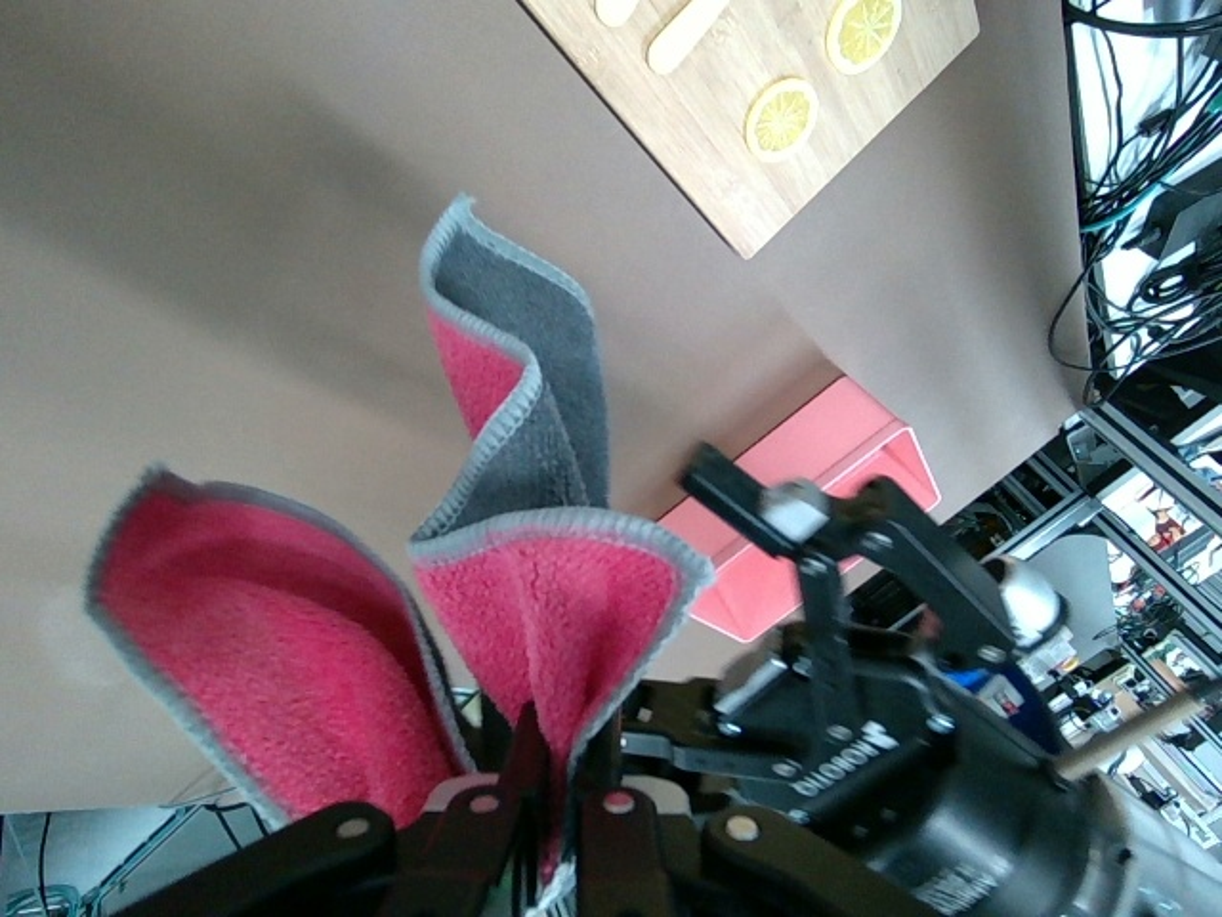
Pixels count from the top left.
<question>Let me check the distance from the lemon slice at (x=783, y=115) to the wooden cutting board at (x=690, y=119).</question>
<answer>Just about 79 millimeters.</answer>
